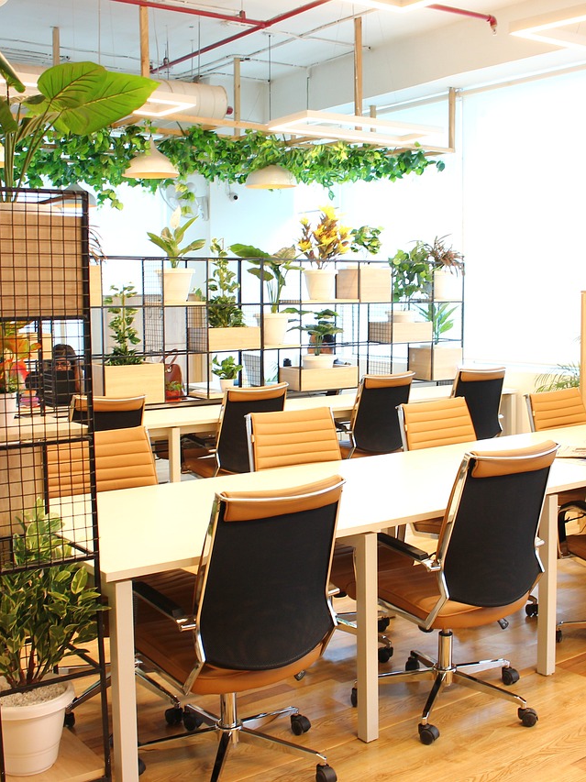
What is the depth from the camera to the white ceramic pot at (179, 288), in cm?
628.1
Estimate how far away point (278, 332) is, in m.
6.723
